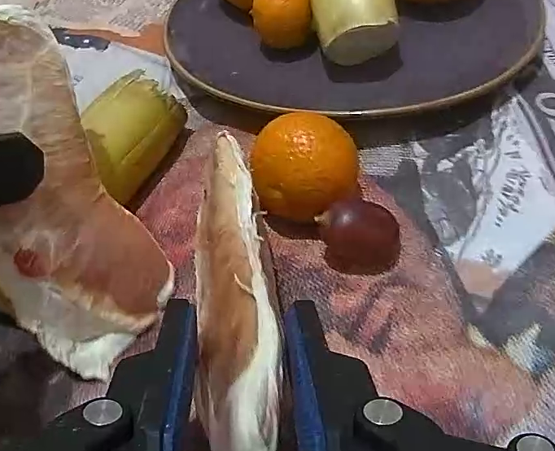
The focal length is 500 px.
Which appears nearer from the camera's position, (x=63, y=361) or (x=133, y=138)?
(x=63, y=361)

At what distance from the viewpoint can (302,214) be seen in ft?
0.538

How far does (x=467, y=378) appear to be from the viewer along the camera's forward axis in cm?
13.0

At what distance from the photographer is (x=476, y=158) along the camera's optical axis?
0.575 feet

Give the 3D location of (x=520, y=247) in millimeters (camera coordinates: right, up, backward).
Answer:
(79, -8, -151)

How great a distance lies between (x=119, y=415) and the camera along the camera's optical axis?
0.077 meters

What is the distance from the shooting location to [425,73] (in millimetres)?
206

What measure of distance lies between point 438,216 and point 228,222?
0.251ft

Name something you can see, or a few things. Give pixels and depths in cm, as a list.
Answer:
- grape [360,230]: 15.1 cm
- thinner peeled wedge [238,299]: 11.3 cm

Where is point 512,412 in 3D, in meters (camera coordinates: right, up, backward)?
(0.065, -0.052, -0.122)

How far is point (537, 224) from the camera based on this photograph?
0.508ft

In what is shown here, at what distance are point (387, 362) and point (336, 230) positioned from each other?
43 mm

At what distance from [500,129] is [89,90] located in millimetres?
196

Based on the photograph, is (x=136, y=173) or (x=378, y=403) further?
(x=136, y=173)

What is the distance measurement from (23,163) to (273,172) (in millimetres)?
77

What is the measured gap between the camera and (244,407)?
88mm

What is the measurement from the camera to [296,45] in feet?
0.754

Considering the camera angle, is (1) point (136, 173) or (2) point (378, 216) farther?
(1) point (136, 173)
